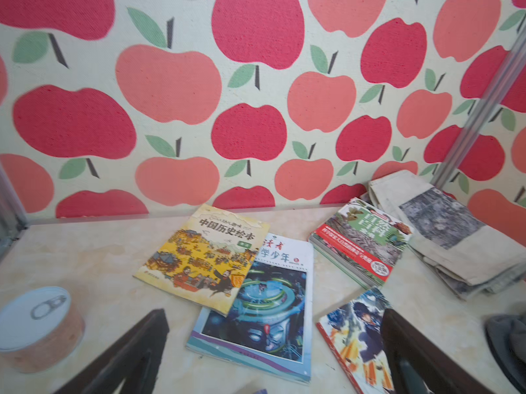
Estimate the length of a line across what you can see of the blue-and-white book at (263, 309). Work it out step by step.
Actual size ≈ 24.8 cm
Edge pixels: (247, 365), (286, 237)
Apparent size = √((286 − 247)² + (365 − 237)²) = 134 px
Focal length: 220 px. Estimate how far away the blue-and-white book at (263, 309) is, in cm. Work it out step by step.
Distance from the camera = focal length × actual size ÷ apparent size = 220 × 24.8 ÷ 134 = 40.7 cm
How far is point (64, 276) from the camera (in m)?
0.377
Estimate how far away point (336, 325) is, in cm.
37.6
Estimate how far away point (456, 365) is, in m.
0.064
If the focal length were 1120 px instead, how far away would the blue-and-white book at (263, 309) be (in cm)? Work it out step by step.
Distance from the camera = focal length × actual size ÷ apparent size = 1120 × 24.8 ÷ 134 = 207.3 cm
